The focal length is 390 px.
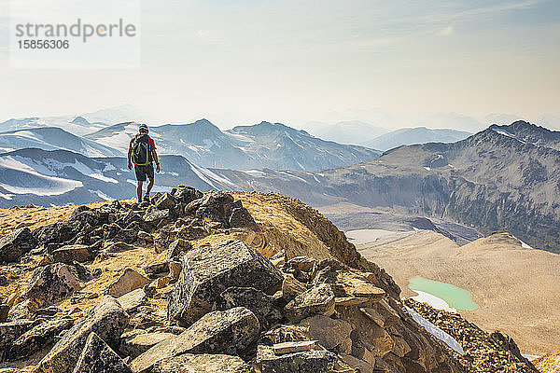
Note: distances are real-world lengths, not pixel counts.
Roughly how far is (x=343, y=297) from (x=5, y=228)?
10799 mm

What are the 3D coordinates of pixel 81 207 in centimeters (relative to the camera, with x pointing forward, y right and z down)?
(1245, -627, 66)

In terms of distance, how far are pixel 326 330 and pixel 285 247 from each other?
6.40 metres

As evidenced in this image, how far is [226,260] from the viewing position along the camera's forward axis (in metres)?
5.15

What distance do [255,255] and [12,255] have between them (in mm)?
6766

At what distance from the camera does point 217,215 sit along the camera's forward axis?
1056 centimetres

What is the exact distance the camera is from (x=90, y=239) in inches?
372

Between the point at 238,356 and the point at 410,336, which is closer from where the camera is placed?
the point at 238,356

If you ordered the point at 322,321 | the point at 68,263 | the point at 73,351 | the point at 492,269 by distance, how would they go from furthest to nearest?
the point at 492,269 → the point at 68,263 → the point at 322,321 → the point at 73,351

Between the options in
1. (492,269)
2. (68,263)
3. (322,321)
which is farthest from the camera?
(492,269)

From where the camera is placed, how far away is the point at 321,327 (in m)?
4.96

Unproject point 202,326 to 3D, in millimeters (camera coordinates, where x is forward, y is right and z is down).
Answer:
(4250, -841, 1516)

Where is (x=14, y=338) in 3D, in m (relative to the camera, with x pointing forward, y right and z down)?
(4.76, -3.21, 1.83)

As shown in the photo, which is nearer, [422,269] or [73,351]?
[73,351]

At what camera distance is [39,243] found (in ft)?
31.0

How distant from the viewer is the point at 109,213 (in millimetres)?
11211

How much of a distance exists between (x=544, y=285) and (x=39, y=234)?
194 feet

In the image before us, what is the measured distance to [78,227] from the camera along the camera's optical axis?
10.2 m

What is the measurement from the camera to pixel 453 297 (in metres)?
50.9

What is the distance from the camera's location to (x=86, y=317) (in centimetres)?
480

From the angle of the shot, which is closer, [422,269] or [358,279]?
[358,279]

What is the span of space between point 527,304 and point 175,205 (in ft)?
162

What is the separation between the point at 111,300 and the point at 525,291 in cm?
5758
